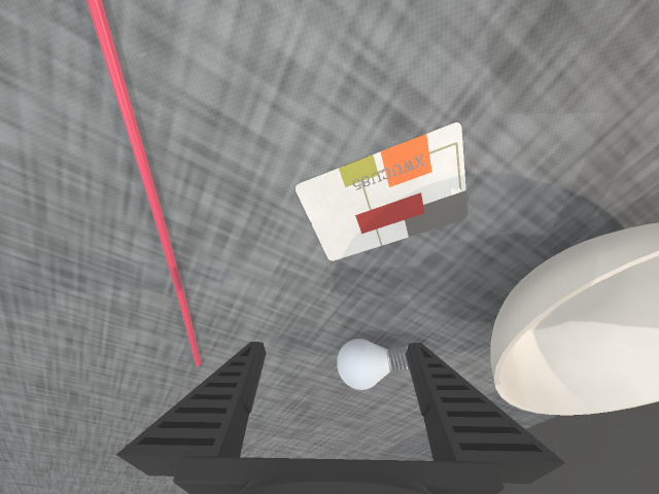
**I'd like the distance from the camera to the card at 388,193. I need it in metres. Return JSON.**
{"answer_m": 0.129}

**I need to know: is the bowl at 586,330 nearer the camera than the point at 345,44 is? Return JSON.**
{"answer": false}

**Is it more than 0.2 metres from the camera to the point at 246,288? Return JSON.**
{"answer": false}

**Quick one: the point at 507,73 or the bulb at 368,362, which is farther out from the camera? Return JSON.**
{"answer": "bulb at 368,362"}

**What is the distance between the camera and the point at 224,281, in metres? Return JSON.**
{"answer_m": 0.162}

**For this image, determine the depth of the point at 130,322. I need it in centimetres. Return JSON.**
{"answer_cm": 18.4}

